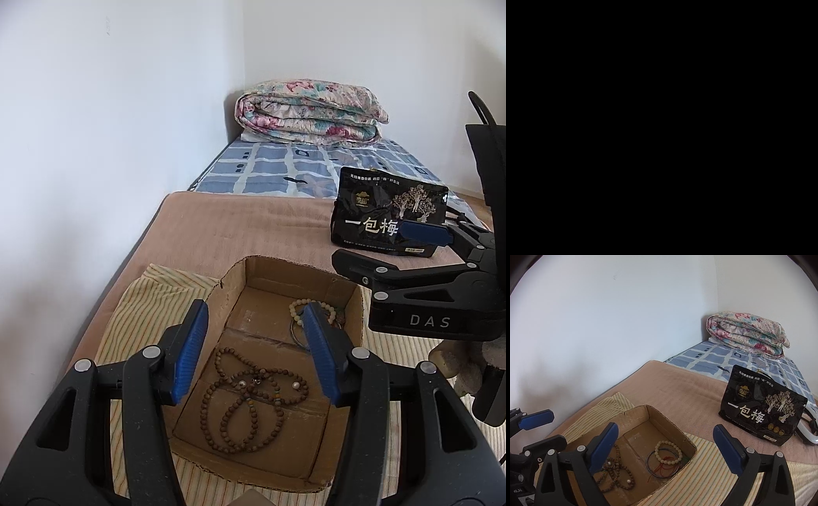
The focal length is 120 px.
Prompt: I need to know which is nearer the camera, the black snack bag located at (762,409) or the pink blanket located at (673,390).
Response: the black snack bag

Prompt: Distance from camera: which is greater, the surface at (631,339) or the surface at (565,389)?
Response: the surface at (631,339)

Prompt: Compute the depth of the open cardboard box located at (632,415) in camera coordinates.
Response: 10.7 in

